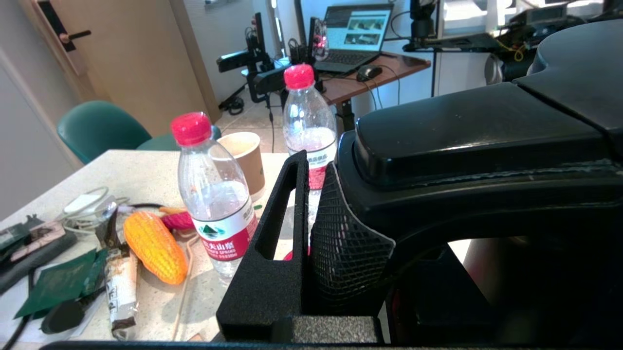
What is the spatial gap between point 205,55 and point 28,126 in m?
1.62

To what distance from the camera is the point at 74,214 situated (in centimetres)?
48.7

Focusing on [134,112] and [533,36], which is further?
[134,112]

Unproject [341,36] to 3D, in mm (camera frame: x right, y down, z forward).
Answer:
(125, -622, 1335)

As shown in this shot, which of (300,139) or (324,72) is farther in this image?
(324,72)

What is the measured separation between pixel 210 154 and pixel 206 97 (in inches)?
107.99

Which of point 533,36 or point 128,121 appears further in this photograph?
point 128,121

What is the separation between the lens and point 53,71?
172.5 cm

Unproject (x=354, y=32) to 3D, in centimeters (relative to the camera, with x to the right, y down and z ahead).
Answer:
(17.3, -62.7, 130.6)

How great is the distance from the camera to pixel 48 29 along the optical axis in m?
1.63

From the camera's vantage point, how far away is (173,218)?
1.494 feet

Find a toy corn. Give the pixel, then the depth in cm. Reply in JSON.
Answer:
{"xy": [155, 247], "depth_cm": 39.5}

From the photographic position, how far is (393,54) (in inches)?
49.09

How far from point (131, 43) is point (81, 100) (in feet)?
1.72

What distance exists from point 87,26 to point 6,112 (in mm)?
694

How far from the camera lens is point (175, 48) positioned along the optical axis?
7.938ft

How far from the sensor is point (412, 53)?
1.27 meters

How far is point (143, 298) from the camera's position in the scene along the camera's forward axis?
1.257 ft

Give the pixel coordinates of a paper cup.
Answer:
[243,155]
